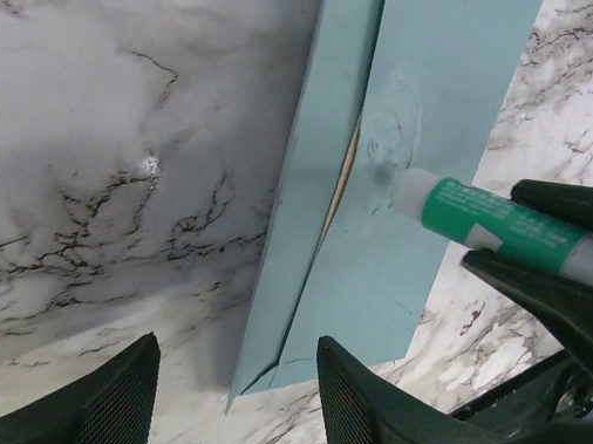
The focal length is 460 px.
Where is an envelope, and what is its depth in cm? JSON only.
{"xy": [409, 76], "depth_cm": 17.4}
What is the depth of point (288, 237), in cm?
18.1
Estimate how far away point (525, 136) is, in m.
0.229
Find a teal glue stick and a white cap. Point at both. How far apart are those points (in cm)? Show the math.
Teal glue stick: pixel (469, 216), depth ≈ 14.7 cm
White cap: pixel (414, 184), depth ≈ 16.3 cm
Difference across the image ≈ 1.8 cm
Depth difference = 16.3 - 14.7 = 1.6 cm
Total distance = √(difference across the image² + depth difference²) = √(1.8² + 1.6²) = 2.4 cm
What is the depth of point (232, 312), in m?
0.187
